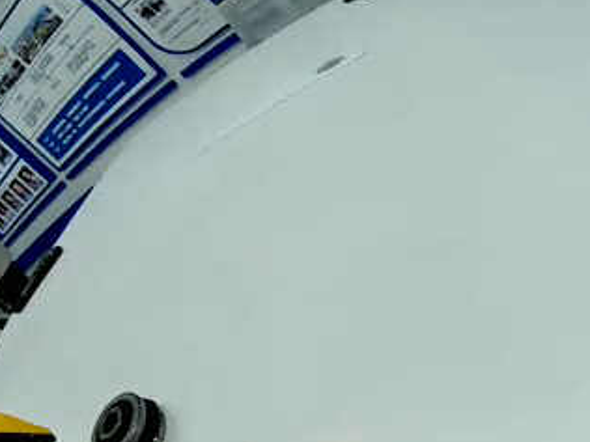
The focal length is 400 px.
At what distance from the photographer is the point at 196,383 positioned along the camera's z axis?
0.624ft

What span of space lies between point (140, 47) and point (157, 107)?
0.409 metres

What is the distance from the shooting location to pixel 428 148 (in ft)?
0.753

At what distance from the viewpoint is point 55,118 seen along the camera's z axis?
229.5 cm

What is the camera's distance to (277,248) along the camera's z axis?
0.242m

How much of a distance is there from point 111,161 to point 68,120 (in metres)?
0.431

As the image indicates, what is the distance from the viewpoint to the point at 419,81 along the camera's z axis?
11.93 inches

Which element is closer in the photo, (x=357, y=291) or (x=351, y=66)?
(x=357, y=291)

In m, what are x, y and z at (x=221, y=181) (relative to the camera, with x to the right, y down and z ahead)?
(-0.071, -0.039, 0.386)

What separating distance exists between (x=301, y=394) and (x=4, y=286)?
2407 millimetres

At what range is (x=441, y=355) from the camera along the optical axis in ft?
0.432

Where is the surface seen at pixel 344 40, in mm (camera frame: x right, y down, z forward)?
(81, -260, 526)

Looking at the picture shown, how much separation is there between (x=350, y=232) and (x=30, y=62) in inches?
105.99

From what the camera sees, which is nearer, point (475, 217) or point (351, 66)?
point (475, 217)

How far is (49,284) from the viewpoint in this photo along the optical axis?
551mm

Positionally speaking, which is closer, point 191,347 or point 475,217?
point 475,217

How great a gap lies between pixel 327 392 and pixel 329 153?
0.626 ft

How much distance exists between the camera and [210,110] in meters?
0.693

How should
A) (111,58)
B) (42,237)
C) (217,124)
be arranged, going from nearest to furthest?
(217,124)
(111,58)
(42,237)

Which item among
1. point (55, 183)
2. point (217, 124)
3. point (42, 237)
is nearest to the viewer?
point (217, 124)

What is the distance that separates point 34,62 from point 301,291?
8.778ft

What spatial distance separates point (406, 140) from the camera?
0.250 meters

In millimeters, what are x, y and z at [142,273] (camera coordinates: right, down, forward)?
(-138, 46, 340)
